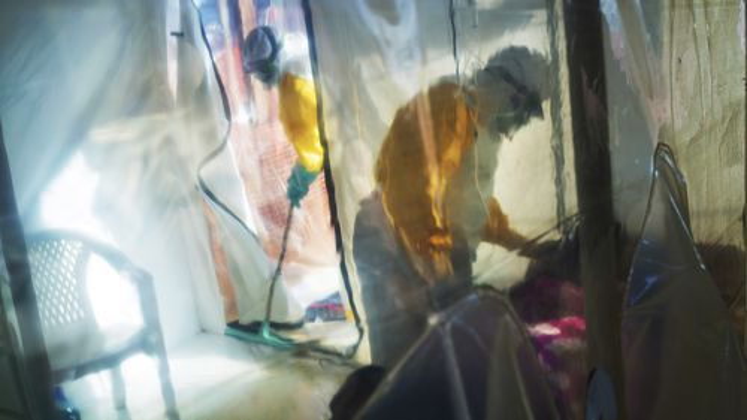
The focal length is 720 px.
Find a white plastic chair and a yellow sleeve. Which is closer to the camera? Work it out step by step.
White plastic chair: at (79, 314), depth ≈ 226.8 cm
Yellow sleeve: at (301, 120), depth ≈ 266.9 cm
Comparison: 226.8 < 266.9
Answer: white plastic chair
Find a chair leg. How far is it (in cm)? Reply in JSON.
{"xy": [166, 383], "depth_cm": 239.7}
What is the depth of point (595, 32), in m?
3.56
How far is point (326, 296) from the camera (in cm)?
273.5
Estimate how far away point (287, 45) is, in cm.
266.3
